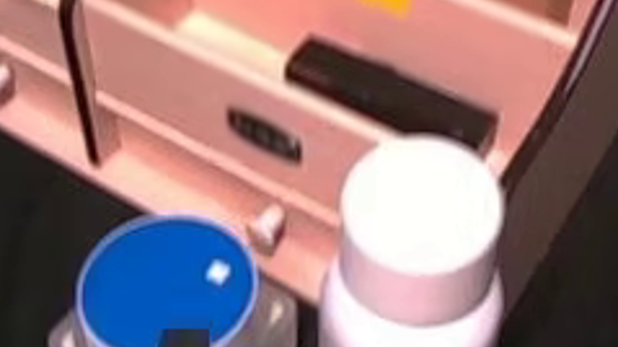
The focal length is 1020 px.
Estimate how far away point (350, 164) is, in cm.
32.0
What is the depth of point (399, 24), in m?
0.354
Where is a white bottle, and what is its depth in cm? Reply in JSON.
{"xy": [412, 286], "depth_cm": 21.5}
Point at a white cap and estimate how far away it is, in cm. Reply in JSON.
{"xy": [417, 200], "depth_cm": 22.3}
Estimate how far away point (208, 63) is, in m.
0.330
